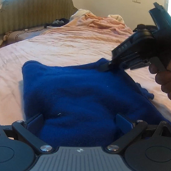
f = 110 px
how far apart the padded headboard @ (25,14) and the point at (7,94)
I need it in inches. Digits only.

58.6

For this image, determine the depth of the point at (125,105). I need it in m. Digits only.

0.159

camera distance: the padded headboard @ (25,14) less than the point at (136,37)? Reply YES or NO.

NO.

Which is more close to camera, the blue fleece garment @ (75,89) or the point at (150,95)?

blue fleece garment @ (75,89)

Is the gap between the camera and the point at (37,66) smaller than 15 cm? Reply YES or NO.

NO.

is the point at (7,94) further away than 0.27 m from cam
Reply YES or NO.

NO.

